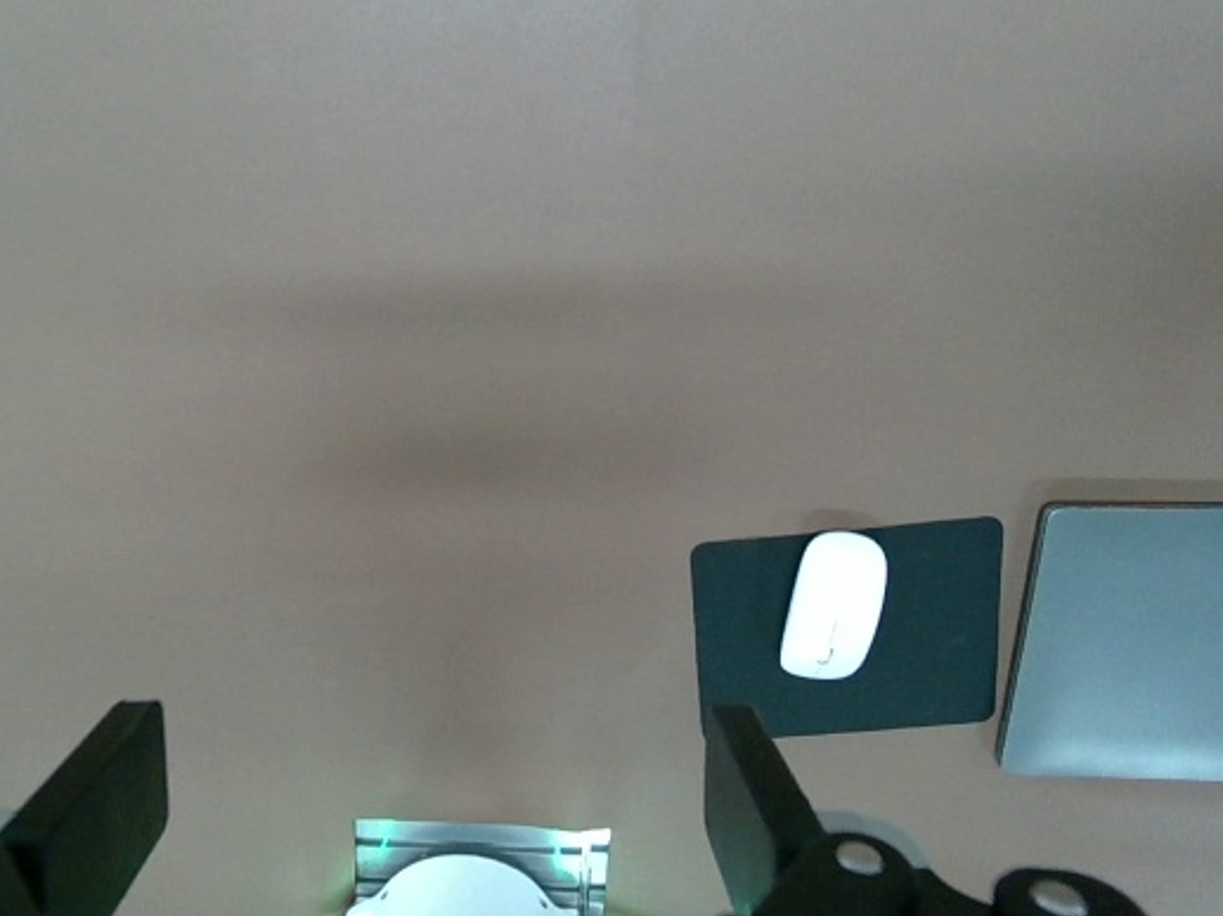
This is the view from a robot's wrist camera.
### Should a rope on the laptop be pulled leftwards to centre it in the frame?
Yes.

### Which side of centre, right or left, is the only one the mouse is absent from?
Left.

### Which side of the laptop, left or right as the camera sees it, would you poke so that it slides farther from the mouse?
Left.

